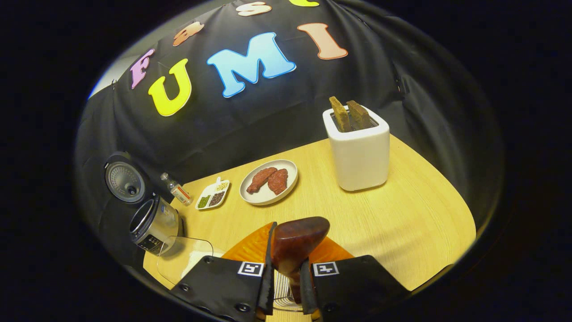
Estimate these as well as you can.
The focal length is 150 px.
camera to the point at column 368, row 89 distance pls
Answer in cm.
50.7 centimetres
State how much farther from the camera the point at column 302, row 123 is than the point at column 273, row 192. Answer in cm.
19.7 centimetres
Which is closer: the point at column 358, row 78, the point at column 183, row 232?
the point at column 183, row 232
